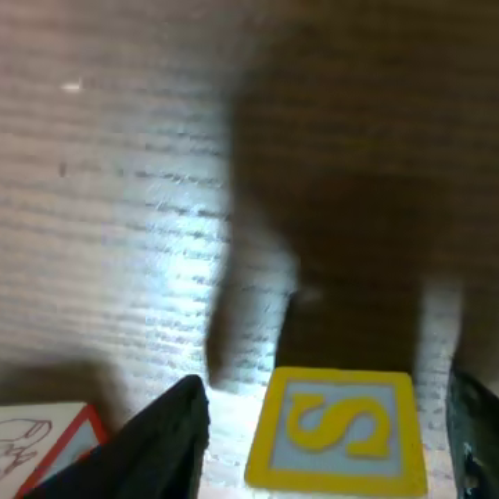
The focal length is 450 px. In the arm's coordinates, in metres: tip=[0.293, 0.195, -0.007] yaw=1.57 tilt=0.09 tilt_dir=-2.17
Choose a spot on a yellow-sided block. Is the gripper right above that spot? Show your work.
Yellow-sided block: pixel (337, 444)
Going straight down, the gripper lands at: (318, 412)
Offset right in the image: about 0.005 m
Offset up in the image: about 0.007 m (measured in the arm's xy plane; from this camera angle, the point appears below the landing spot)
Image right, in the arm's axes = (cos(yaw), sin(yaw)) = (cos(1.57), sin(1.57)) = (0.001, 1.000)
Image up, in the arm's axes = (-sin(yaw), cos(yaw)) = (-1.000, 0.001)
Move = offset right * image right + offset up * image up = 0.005 * (0.001, 1.000) + 0.007 * (-1.000, 0.001) = (-0.007, 0.005) m
Goal = tip + move = (0.293, 0.195) + (-0.007, 0.005) = (0.286, 0.200) m
Length of the move = sqrt((-0.007)^2 + 0.005^2) = 0.009 m
Lined up (within 0.02 m)? 0.009 < 0.02, so yes
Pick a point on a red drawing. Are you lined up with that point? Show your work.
Red drawing: pixel (7, 437)
Going straight down, the gripper lands at: (318, 412)
Offset right in the image: about -0.069 m
Offset up in the image: about -0.009 m
Image right, in the arm's axes = (cos(yaw), sin(yaw)) = (cos(1.57), sin(1.57)) = (0.001, 1.000)
Image up, in the arm's axes = (-sin(yaw), cos(yaw)) = (-1.000, 0.001)
Move = offset right * image right + offset up * image up = -0.069 * (0.001, 1.000) + (-0.009) * (-1.000, 0.001) = (0.009, -0.069) m
Goal = tip + move = (0.293, 0.195) + (0.009, -0.069) = (0.302, 0.126) m
Length of the move = sqrt(0.009^2 + (-0.069)^2) = 0.070 m
Lined up (within 0.02 m)? 0.070 >= 0.02, so no
